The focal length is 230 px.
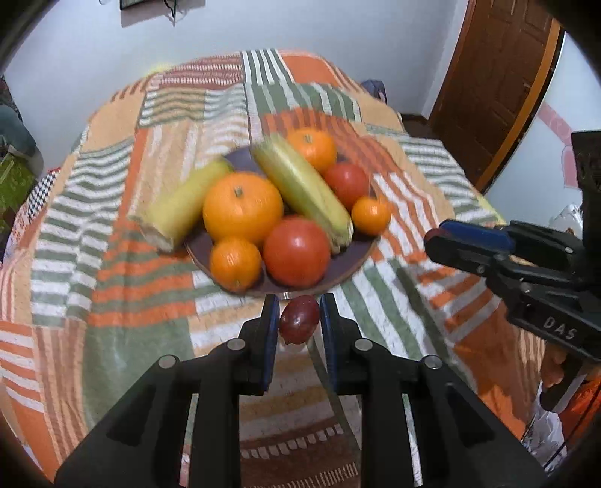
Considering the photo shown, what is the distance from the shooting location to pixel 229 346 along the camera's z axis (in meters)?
0.075

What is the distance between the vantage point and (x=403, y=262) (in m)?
0.193

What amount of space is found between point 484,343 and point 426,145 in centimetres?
32.5

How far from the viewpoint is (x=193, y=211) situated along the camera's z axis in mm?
174

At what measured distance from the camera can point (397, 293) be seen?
0.574 feet

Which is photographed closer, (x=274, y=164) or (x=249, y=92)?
(x=274, y=164)

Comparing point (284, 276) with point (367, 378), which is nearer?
point (367, 378)

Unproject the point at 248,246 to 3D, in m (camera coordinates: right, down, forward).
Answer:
(-0.036, 0.003, 0.154)

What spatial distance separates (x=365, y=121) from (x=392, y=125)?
7.9cm

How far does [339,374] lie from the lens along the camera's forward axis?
2.66 inches

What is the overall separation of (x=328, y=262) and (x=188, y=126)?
0.299 meters

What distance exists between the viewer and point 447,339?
149 millimetres

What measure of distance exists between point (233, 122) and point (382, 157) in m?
0.217

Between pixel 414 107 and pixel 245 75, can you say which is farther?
pixel 414 107

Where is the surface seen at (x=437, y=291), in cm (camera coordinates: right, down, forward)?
(12.2, 4.4, 17.8)

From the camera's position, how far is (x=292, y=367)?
5.46 inches

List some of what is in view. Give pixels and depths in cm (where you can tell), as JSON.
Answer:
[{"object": "wooden door", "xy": [500, 83]}, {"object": "dark round plate", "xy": [353, 259], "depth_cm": 18.6}, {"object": "small dark red grape", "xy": [299, 324], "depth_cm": 11.1}]

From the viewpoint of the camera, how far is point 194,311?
15.9 cm
